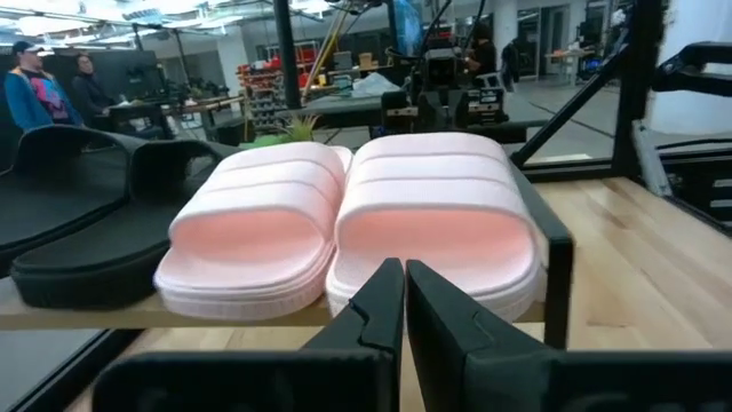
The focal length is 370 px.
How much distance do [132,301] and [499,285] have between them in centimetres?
21.3

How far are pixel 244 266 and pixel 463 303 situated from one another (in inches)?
6.36

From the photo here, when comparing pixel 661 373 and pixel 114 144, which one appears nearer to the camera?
pixel 661 373

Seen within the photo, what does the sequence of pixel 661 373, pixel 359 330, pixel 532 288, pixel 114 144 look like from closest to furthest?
pixel 661 373 → pixel 359 330 → pixel 532 288 → pixel 114 144

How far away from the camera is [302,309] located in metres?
0.198

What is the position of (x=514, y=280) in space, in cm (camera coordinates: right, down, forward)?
(6.6, 3.3, 16.9)

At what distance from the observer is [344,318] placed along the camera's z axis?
69 mm

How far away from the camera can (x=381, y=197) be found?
0.188m

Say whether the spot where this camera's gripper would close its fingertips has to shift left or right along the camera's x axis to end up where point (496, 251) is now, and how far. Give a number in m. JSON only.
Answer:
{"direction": "right", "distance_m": 0.053}

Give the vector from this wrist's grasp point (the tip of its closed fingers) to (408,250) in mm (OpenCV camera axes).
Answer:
(10, 2, 82)

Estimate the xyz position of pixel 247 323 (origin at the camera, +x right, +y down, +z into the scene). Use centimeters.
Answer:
(-6.4, 6.0, 19.4)

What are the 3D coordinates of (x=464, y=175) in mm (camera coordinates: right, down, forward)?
(52, -18, 201)

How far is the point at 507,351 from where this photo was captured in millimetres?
57

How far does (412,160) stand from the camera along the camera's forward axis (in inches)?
8.50

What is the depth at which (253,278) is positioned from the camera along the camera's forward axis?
19.5 cm

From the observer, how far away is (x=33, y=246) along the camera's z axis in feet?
0.839

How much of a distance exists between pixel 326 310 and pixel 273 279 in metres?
0.033

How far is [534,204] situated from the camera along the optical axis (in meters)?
0.199

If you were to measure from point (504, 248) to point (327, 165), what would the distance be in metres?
0.121

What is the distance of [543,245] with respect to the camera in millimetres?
176

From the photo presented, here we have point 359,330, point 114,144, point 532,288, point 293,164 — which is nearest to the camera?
point 359,330

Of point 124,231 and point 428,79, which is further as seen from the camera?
point 428,79

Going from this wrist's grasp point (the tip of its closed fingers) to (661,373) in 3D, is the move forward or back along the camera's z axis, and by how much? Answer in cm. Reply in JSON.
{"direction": "back", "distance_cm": 7.4}

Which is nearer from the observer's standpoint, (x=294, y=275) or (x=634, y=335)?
(x=294, y=275)

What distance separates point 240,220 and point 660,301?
36.8cm

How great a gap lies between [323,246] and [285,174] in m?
0.054

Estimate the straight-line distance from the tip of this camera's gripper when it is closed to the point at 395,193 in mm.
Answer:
84
